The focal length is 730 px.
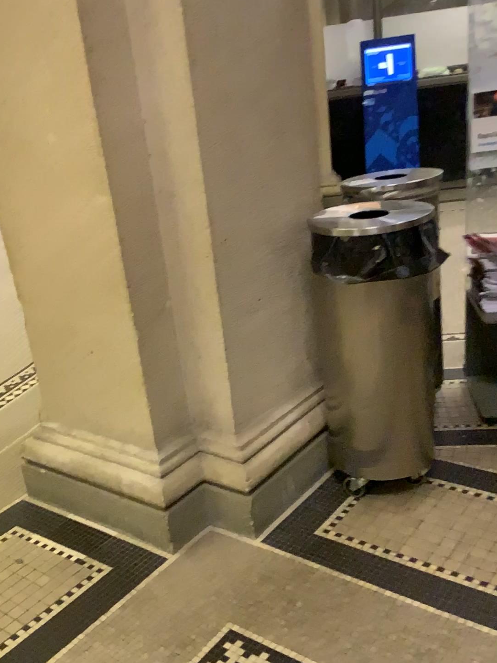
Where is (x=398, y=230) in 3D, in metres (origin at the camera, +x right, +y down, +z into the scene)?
(0.42, -0.28, 2.09)

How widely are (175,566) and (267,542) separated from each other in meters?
0.30

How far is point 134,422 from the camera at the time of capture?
2222 mm

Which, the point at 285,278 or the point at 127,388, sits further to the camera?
the point at 285,278

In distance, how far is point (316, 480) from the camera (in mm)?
2500

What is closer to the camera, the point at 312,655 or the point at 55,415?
the point at 312,655

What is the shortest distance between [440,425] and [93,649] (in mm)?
1557

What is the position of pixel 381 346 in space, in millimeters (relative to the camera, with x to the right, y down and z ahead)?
(396, 47, 2193)

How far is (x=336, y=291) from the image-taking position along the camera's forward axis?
226cm

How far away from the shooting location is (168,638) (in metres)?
1.88

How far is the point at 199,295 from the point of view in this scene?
217cm

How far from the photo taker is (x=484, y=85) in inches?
108

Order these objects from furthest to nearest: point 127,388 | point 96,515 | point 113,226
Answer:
point 96,515 > point 127,388 > point 113,226

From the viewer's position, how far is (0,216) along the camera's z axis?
2.29m

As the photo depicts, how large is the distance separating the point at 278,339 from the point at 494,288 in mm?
834

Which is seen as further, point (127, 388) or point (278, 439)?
point (278, 439)

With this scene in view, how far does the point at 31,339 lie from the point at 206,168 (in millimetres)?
862

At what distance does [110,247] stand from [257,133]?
0.57m

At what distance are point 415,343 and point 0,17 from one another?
4.99ft

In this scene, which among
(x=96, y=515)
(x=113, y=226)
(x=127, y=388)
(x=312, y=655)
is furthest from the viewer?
(x=96, y=515)

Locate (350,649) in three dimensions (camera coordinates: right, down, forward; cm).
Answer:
(25, 79, 178)

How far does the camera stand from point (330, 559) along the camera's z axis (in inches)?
84.3

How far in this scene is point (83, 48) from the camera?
1.87 metres
